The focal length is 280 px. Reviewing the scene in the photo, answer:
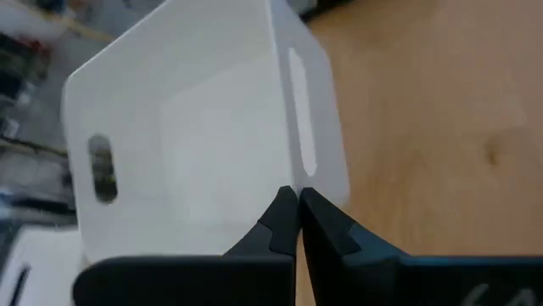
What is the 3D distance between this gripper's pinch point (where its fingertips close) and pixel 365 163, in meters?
0.169

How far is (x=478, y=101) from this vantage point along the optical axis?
219 mm

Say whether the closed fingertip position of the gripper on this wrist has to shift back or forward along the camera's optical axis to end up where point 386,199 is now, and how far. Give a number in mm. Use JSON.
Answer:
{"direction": "forward", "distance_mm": 128}

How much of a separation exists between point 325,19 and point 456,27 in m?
0.157

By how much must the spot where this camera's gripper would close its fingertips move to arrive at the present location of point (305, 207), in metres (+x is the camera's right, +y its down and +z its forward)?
(0.000, -0.002, -0.021)

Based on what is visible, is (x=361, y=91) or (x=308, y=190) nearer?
(x=308, y=190)

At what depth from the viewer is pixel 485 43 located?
0.229 metres

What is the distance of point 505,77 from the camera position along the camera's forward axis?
21.2 cm

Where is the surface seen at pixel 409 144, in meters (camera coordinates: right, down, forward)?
(0.119, -0.009, 0.240)

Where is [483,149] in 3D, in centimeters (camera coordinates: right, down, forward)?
(15.9, -0.5, 20.7)

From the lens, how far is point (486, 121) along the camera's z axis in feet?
0.691

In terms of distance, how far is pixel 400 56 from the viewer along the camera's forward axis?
273 mm

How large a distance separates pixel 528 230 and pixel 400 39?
0.199 meters

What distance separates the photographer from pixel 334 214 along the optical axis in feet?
0.263

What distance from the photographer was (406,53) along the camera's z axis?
0.269 m

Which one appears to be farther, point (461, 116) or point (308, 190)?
point (461, 116)

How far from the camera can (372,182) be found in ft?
0.818

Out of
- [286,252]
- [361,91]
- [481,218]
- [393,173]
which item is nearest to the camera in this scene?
[286,252]

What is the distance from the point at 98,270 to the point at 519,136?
0.258m

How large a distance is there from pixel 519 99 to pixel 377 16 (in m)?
0.168

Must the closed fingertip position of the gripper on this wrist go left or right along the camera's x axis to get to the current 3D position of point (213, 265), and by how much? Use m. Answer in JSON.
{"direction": "left", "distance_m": 0.018}

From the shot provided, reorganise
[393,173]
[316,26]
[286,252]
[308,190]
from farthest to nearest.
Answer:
[316,26] → [393,173] → [308,190] → [286,252]

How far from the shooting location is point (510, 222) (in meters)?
0.184

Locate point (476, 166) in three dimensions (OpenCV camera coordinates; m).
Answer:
(0.153, 0.008, 0.206)

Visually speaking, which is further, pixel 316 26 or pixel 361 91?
pixel 316 26

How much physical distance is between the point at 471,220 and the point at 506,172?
42 mm
